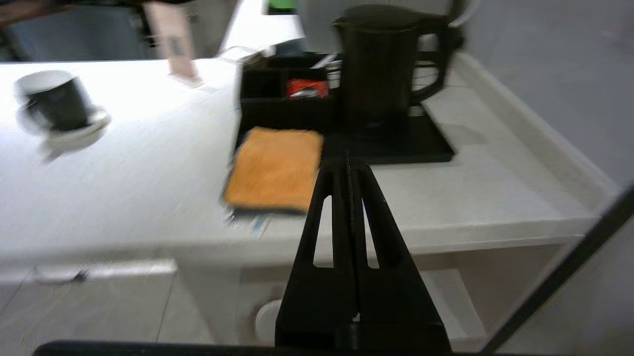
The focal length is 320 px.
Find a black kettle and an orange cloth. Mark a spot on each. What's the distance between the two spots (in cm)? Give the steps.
Black kettle: at (382, 30), depth: about 43.8 cm
Orange cloth: at (274, 176), depth: about 45.6 cm
Gap in the image plane: about 25.1 cm
Depth gap = 45.6 - 43.8 = 1.8 cm
Distance = sqrt(gap in the image plane^2 + depth gap^2) = sqrt(25.1^2 + 1.8^2) = 25.2 cm
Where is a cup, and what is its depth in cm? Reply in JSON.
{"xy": [51, 89], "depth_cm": 49.5}
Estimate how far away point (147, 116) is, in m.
0.596
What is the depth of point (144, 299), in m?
1.218
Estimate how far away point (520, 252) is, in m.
0.582
